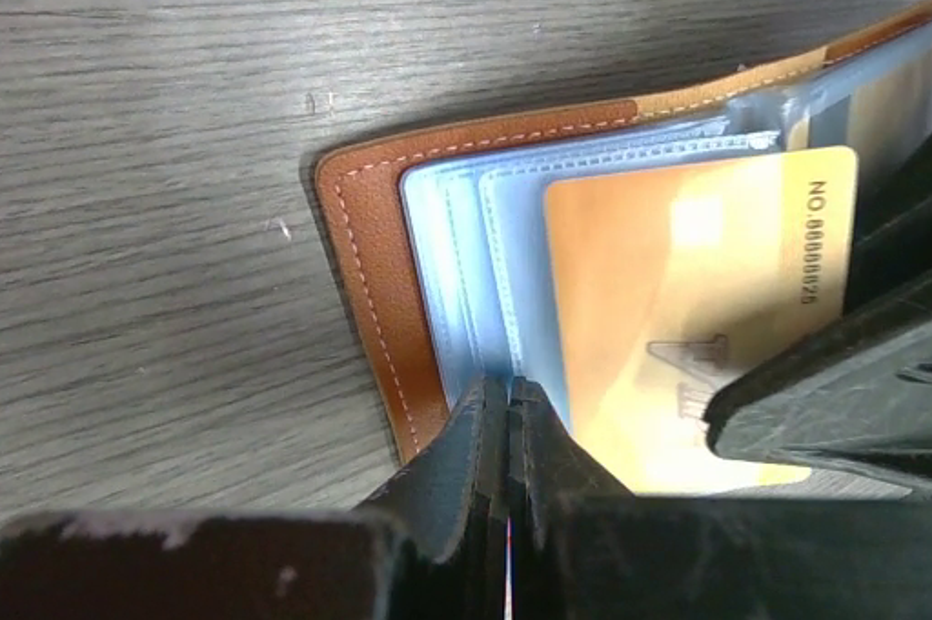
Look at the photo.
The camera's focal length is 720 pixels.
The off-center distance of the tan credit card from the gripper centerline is 3.6 centimeters to the right.
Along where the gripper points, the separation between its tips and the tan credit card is 1.0 centimeters.
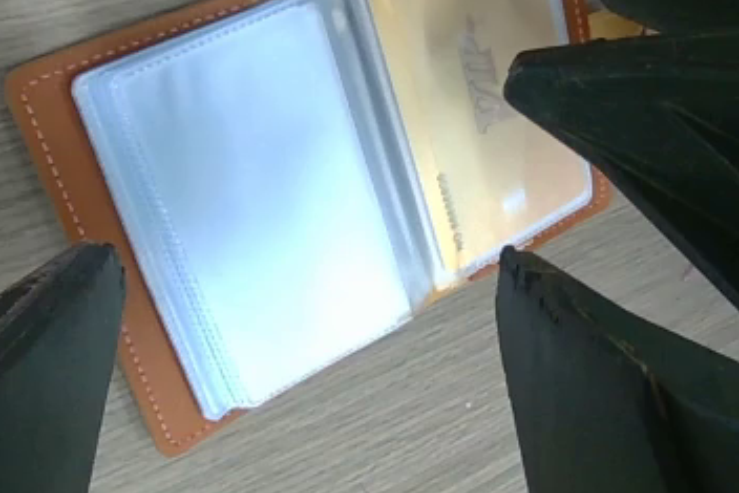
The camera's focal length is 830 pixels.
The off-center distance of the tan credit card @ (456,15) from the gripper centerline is 3.8 centimeters to the right.
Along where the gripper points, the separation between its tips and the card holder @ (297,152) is 5.2 centimeters.
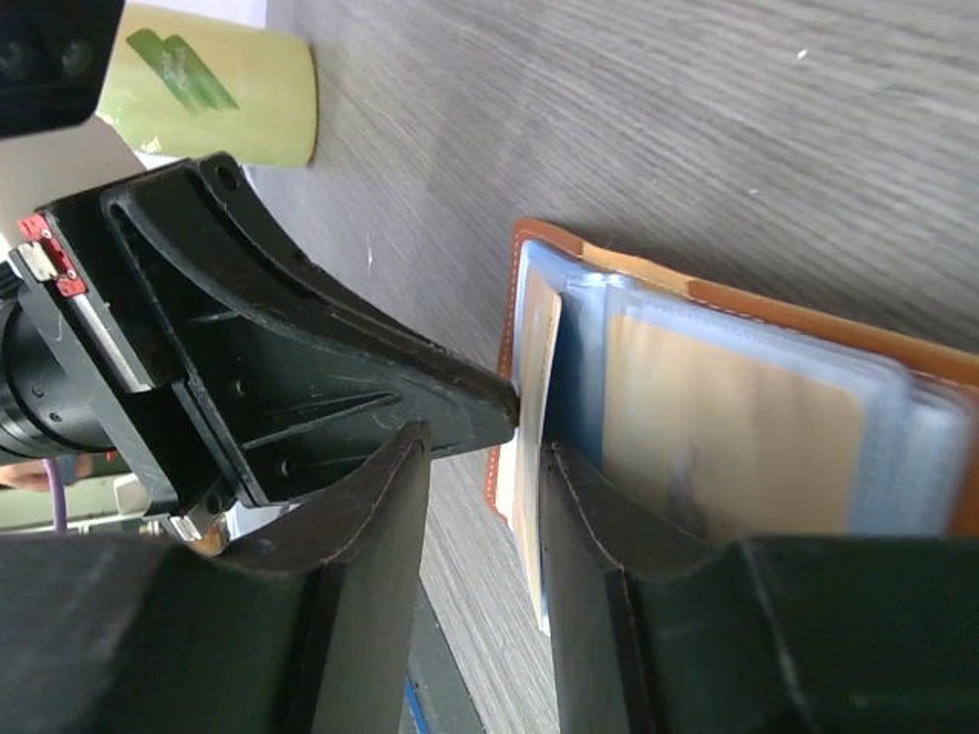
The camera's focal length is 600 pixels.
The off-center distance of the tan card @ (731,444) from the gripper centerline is 4.5 centimeters to the right.
